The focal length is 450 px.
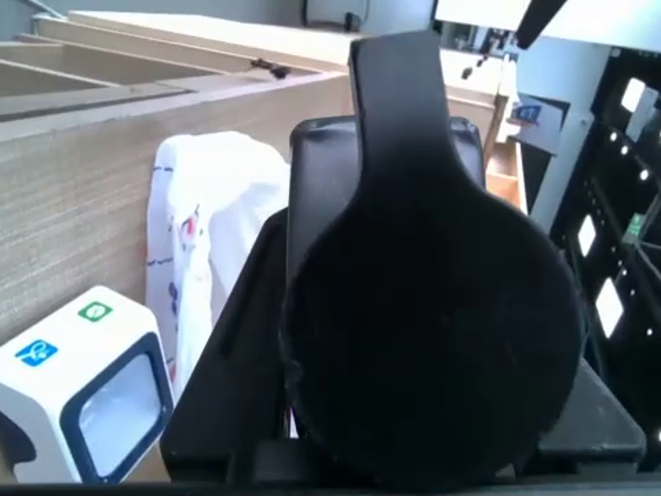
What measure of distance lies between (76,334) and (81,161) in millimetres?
111

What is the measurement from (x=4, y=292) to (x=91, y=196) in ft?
0.267

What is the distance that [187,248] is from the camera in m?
0.307

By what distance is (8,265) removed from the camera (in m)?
0.260

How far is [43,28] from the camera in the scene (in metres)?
0.872

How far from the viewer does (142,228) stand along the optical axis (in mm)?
366

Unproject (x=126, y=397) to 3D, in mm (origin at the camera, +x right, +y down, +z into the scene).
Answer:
(-140, 102, 304)

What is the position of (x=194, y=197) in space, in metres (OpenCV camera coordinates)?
(-0.091, -0.034, 0.299)

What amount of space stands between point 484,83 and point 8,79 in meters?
0.743

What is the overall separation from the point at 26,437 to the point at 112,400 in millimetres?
52

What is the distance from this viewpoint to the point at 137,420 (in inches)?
12.40

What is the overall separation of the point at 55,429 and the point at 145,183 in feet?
0.618

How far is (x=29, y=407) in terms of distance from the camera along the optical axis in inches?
9.38

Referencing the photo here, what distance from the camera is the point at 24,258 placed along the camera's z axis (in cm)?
26.9

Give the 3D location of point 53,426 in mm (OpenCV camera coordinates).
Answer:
(-152, 98, 241)

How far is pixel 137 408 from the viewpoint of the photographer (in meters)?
0.314

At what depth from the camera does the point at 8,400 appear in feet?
0.786

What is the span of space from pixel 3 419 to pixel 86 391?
0.051 meters
